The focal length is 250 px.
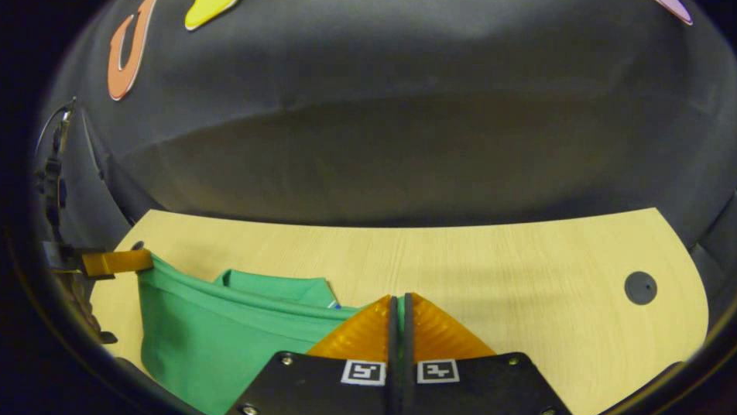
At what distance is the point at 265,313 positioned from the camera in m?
0.215

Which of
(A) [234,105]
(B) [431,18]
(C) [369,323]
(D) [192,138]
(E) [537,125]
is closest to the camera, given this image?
(C) [369,323]

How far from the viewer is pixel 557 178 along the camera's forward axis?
21.2cm

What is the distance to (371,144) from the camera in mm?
232

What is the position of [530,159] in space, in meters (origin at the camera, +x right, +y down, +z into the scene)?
(0.160, -0.052, 0.206)

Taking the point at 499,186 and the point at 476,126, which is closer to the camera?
the point at 476,126

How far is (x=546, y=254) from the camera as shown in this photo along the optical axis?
0.214m

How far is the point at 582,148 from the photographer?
0.178 m

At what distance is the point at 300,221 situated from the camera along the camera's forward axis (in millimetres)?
341

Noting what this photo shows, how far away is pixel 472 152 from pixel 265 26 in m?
0.250

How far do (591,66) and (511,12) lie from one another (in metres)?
0.094

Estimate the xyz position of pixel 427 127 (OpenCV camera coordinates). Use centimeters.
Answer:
(5.2, -8.1, 20.7)

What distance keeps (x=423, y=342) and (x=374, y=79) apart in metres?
0.211

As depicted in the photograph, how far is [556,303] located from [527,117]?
201mm

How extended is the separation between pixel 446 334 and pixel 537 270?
0.175 metres

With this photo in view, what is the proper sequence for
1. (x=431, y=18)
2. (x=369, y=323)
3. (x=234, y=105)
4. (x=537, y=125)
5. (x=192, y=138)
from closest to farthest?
(x=369, y=323)
(x=431, y=18)
(x=537, y=125)
(x=234, y=105)
(x=192, y=138)

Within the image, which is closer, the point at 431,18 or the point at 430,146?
the point at 431,18

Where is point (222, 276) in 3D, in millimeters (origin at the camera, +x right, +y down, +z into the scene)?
(-184, 100, 262)

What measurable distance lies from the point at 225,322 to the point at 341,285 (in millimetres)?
144

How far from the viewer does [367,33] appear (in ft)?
0.512

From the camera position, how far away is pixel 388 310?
0.121m

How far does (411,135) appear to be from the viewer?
21.6 centimetres
